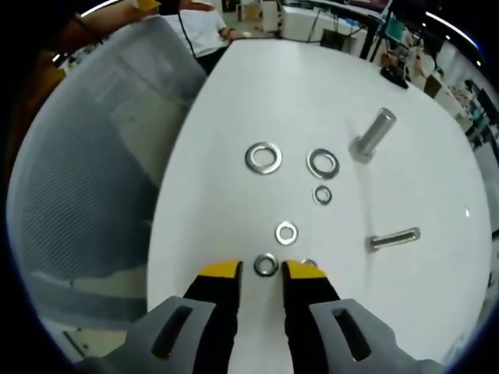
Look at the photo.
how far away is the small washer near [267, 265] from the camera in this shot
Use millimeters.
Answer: 121 mm or so.
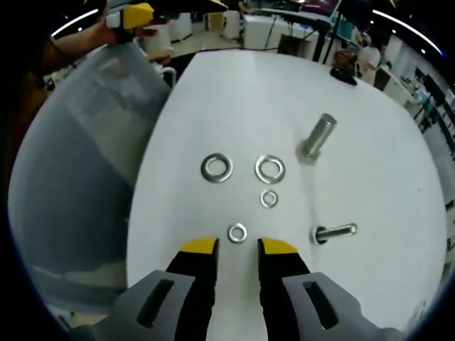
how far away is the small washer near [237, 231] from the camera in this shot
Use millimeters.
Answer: 138 mm or so.
